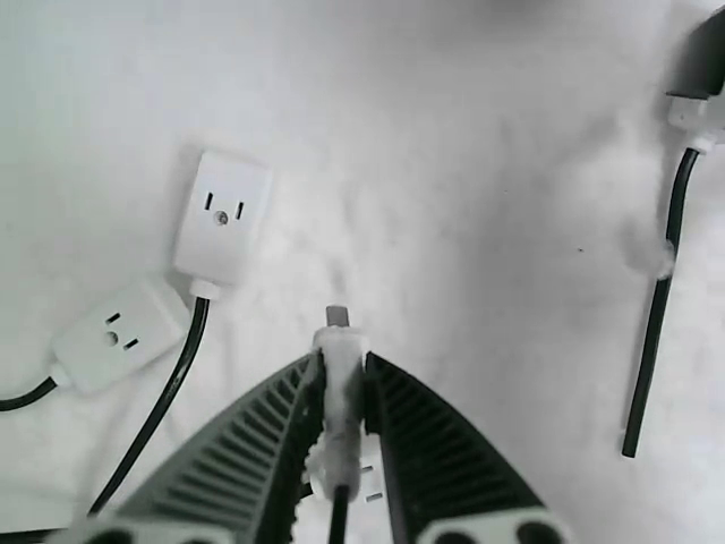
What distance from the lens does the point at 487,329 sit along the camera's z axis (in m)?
0.212

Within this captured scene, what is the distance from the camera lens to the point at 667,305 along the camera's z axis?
0.691 ft

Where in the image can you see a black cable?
(655, 329)

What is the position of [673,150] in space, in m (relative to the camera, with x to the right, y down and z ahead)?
(0.125, -0.045, 0.201)

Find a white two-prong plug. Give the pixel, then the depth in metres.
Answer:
[339, 338], 0.132 metres

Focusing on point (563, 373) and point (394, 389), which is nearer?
point (394, 389)

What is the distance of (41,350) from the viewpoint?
21.2 cm

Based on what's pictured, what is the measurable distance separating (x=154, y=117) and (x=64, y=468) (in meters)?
0.151

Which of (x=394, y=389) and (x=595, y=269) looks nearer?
(x=394, y=389)

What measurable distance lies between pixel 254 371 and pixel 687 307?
179 mm

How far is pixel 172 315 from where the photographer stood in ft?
0.630

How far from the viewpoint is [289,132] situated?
20.1 centimetres

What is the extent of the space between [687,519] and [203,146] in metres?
0.262

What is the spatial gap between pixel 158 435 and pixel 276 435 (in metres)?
0.141

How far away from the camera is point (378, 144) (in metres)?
0.201

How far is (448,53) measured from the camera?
0.196m

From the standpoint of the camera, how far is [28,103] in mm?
201

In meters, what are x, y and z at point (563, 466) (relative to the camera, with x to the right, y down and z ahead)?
(0.091, 0.086, 0.222)
